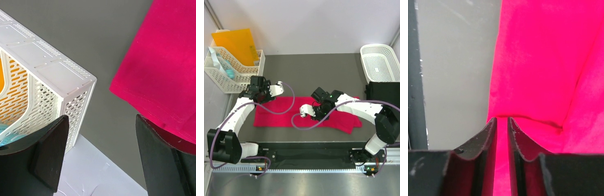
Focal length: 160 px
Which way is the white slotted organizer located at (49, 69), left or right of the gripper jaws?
left
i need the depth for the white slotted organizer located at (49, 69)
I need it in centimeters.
28.0 centimetres
